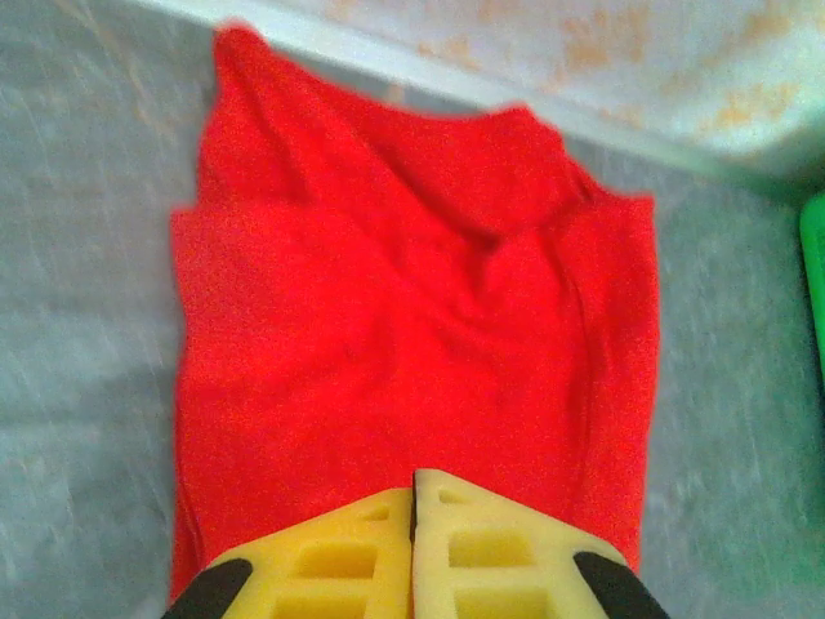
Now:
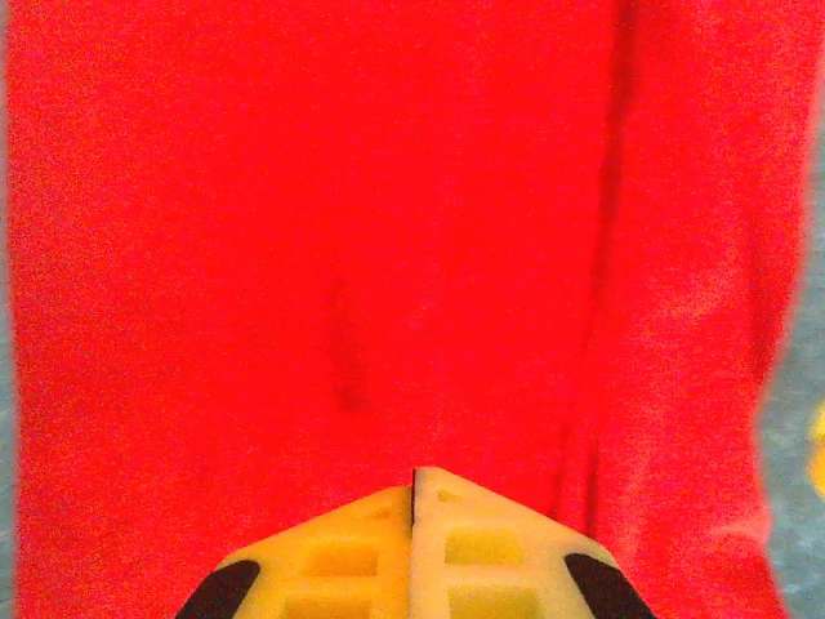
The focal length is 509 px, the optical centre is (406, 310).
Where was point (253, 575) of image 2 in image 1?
on the gripper
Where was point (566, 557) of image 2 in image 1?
on the gripper
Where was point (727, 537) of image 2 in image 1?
out of view
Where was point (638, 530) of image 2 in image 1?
out of view
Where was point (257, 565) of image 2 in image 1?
on the gripper
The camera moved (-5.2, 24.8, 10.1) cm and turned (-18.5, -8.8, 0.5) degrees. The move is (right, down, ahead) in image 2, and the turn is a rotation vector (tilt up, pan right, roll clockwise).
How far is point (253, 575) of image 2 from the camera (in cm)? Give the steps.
In image 1: it moves with the camera, so can't triangulate
Depth by eye ≈ 6.1 cm
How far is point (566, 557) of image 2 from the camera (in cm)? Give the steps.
In image 1: it moves with the camera, so can't triangulate
Depth by eye ≈ 6.3 cm
